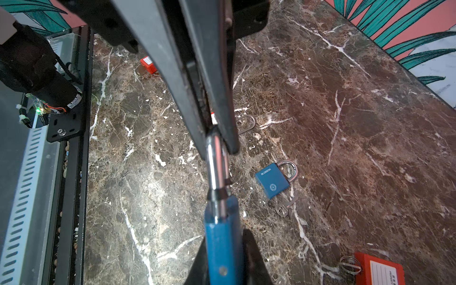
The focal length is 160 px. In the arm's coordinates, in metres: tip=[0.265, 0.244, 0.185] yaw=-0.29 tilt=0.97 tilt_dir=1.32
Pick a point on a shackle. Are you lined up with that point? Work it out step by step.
Shackle: pixel (215, 158)
Going straight down, the gripper lands at: (229, 239)
Gap right in the image ≈ -0.002 m
Gap up in the image ≈ 0.027 m
Image right, in the arm's axes = (cos(yaw), sin(yaw)) = (cos(-0.29), sin(-0.29)) = (0.958, -0.286)
Image up, in the arm's axes = (-sin(yaw), cos(yaw)) = (0.286, 0.958)
Move = gap right · image right + gap up · image up = -0.002 · (0.958, -0.286) + 0.027 · (0.286, 0.958) = (0.006, 0.026) m
Target = tip + move = (0.265, 0.244) + (0.006, 0.026) = (0.271, 0.270) m
Distance to move = √(0.006² + 0.026²) = 0.027 m
Lined up (within 0.02 m)? 0.027 ≥ 0.02, so no
